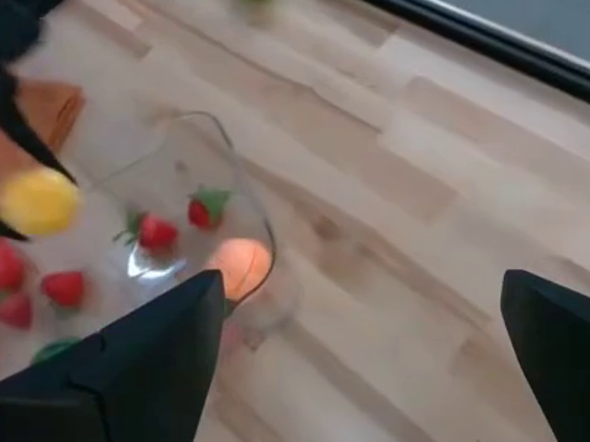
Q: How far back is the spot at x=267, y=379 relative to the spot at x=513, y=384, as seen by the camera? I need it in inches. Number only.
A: 2.1
